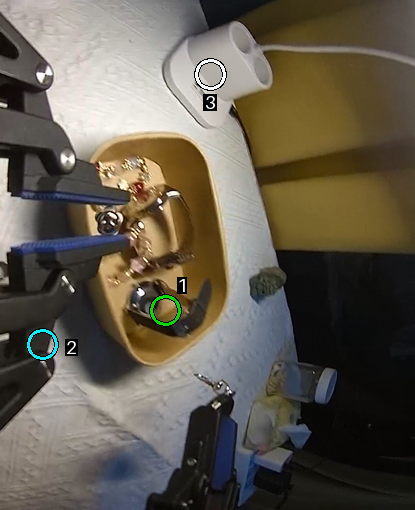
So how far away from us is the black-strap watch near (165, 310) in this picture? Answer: 10.3 in
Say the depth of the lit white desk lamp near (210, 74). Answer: 10.4 in
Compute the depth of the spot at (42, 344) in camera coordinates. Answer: 2.7 in
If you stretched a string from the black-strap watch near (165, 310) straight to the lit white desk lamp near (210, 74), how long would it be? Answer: 10.2 in
